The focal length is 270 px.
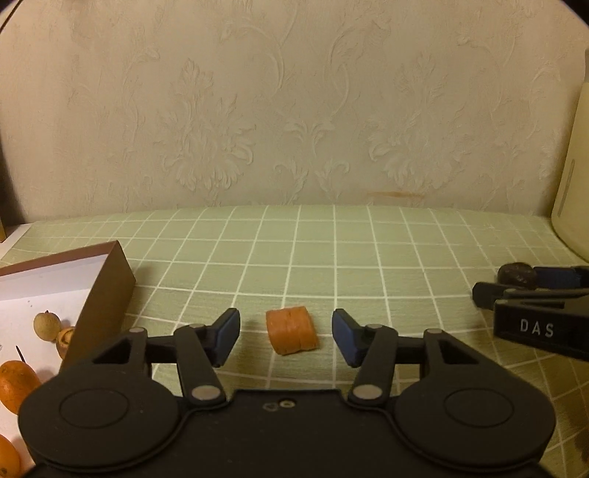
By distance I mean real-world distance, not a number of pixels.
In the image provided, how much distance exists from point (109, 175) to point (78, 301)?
0.231 metres

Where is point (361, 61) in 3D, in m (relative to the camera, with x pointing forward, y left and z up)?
(0.236, -0.076, 0.201)

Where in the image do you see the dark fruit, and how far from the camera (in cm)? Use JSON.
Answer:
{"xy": [515, 273], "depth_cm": 16.3}

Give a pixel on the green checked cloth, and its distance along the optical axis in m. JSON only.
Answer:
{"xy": [368, 257], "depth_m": 0.231}

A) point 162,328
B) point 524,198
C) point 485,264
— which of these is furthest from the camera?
point 524,198

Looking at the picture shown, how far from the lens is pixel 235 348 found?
166 millimetres

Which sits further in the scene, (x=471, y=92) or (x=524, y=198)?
(x=524, y=198)

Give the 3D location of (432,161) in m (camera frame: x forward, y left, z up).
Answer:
(0.288, -0.172, 0.106)

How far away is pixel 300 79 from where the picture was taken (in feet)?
0.842

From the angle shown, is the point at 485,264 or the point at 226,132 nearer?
the point at 485,264

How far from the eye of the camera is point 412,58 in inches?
8.76

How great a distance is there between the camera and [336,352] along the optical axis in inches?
6.29

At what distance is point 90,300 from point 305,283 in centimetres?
15.9

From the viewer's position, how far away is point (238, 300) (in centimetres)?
20.2

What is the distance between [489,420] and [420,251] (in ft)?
0.686

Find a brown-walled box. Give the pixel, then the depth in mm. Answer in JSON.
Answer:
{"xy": [102, 305], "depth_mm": 159}

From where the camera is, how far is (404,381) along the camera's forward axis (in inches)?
5.34

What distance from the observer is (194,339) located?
90 millimetres

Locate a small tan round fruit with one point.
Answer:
[47, 323]

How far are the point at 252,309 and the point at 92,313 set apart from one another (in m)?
0.115

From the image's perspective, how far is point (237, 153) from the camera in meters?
0.314
